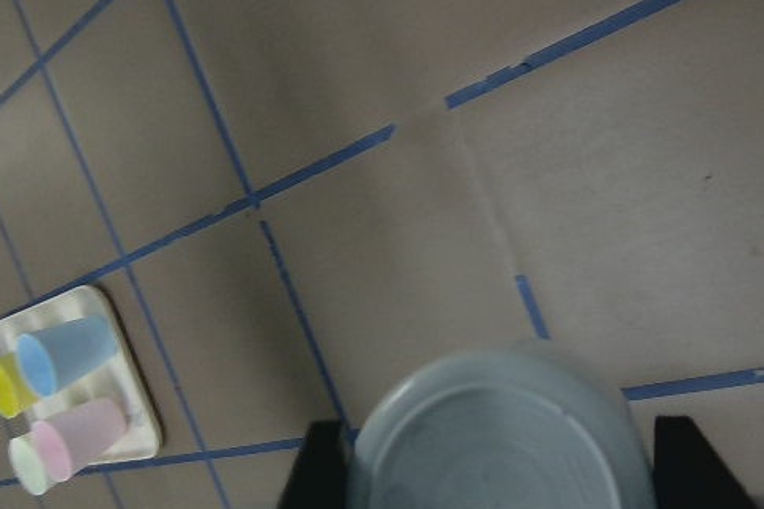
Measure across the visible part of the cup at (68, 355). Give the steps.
Physical size ≈ 6.5 cm
Edge pixels: (59, 326), (76, 379)
Apparent size = √((76 - 59)² + (379 - 326)²) = 56 px
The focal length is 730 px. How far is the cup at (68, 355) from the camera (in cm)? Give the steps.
Distance from the camera = focal length × physical size / apparent size = 730 × 6.5 / 56 = 84.7 cm
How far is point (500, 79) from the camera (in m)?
0.504
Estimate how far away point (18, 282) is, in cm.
96.9
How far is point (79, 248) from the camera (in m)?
0.862
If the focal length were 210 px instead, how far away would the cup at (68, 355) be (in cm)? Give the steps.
Distance from the camera = focal length × physical size / apparent size = 210 × 6.5 / 56 = 24.4 cm
